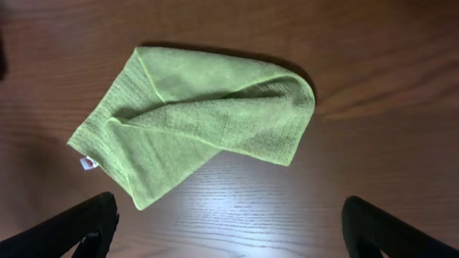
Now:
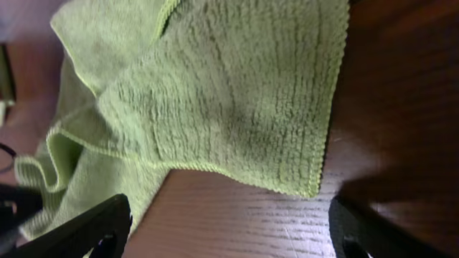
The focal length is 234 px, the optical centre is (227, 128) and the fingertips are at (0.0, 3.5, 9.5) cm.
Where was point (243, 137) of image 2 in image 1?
[266, 141]
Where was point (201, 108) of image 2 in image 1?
[250, 127]
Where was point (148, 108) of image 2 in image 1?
[225, 122]
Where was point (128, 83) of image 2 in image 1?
[218, 108]
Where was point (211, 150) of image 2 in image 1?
[247, 145]
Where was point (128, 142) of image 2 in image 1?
[199, 132]
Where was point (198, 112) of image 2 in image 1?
[248, 129]
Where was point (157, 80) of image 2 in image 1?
[236, 112]
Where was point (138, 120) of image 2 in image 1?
[216, 125]
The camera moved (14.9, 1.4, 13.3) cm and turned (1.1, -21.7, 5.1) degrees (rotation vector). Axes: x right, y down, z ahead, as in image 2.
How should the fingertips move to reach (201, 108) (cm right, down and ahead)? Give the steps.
Match in image 1: (250, 127)
Lens distortion: small
With the camera's turn undone = (250, 127) rotated by (-1.1, 21.7, -5.1) degrees = (348, 125)
Parallax in x = 348 − 201 = 147 px
Pixels from centre = 348 − 227 = 121 px
Depth = (focal length × move right − pixels from centre × move ahead) ÷ parallax = (234 × 14.9 − 121 × 13.3) ÷ 147 = (3486.6 − 1609.3) ÷ 147 = 1877.3 ÷ 147 = 12.8 cm
Right of the camera = (x − centre x) × depth ÷ focal length = (201 − 227) × 12.8 ÷ 234 = -1.4 cm
Down from the camera = (y − centre y) × depth ÷ focal length = (108 − 128) × 12.8 ÷ 234 = -1.1 cm
From the fingertips = (right, down, depth) − fingertips = (-1.4, -1.1, 12.8) − (0.0, 3.5, 9.5) = (-1.4, -4.6, 3.3) cm
If I closed now, would that point be between the fingertips? no
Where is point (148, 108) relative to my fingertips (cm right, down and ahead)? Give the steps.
Match in image 1: (225, 122)
Lens distortion: small
With the camera's turn undone = (225, 122) rotated by (-1.1, 21.7, -5.1) degrees = (317, 122)
Parallax in x = 317 − 148 = 169 px
Pixels from centre = 317 − 227 = 90 px
Depth = (focal length × move right − pixels from centre × move ahead) ÷ parallax = (234 × 14.9 − 90 × 13.3) ÷ 169 = (3486.6 − 1197) ÷ 169 = 2289.6 ÷ 169 = 13.5 cm
Right of the camera = (x − centre x) × depth ÷ focal length = (148 − 227) × 13.5 ÷ 234 = -4.6 cm
Down from the camera = (y − centre y) × depth ÷ focal length = (108 − 128) × 13.5 ÷ 234 = -1.2 cm
From the fingertips = (right, down, depth) − fingertips = (-4.6, -1.2, 13.5) − (0.0, 3.5, 9.5) = (-4.6, -4.7, 4.0) cm
If I closed now, would that point be between the fingertips? no
